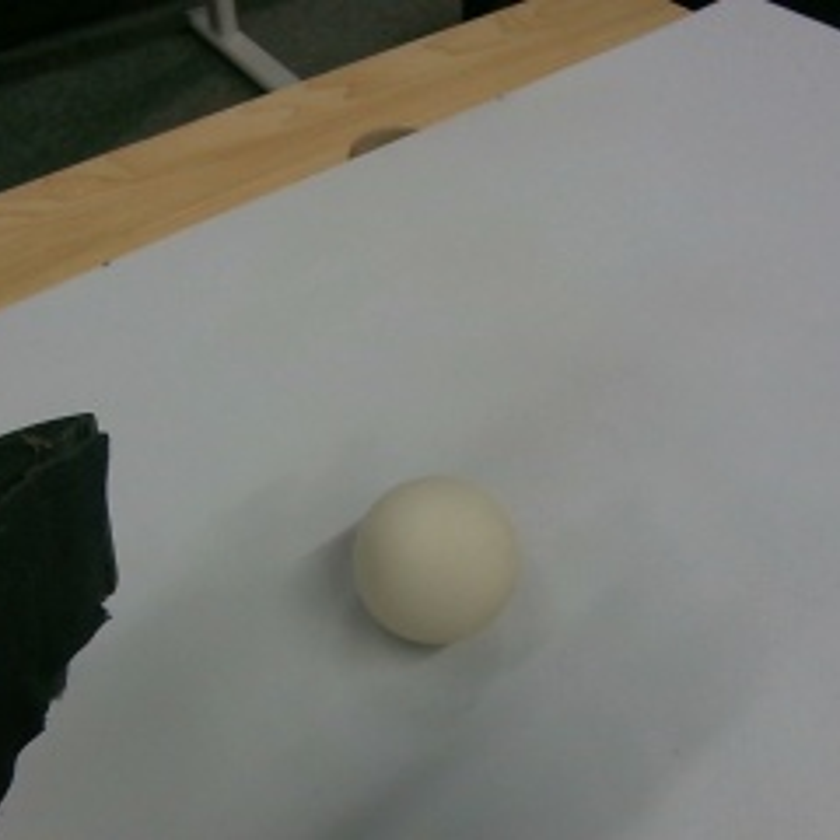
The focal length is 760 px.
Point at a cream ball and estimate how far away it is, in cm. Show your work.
Position in the image: (432, 561)
Opposite edges: (351, 561), (519, 561)
Apparent size = 519 - 351 = 168 px
True size ~ 3.9 cm
Distance = focal length * true size / apparent size = 760 * 3.9 / 168 = 17.6 cm
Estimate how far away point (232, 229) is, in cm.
28.9
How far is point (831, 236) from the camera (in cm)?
30.1
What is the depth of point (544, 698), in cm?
18.3
